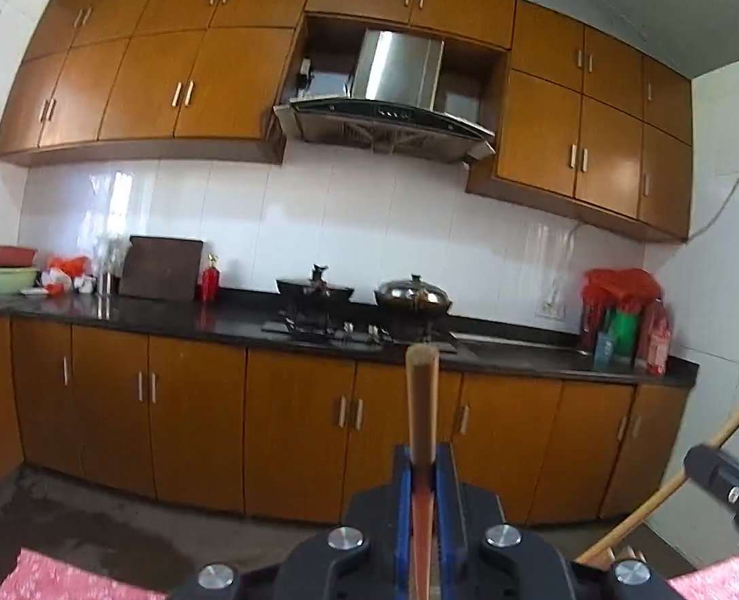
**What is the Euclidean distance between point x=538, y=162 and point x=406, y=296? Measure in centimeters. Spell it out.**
Eighty centimetres.

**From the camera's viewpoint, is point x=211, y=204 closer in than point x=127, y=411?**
No.

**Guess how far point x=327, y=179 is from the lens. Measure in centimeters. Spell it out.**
One hundred ninety-four centimetres.

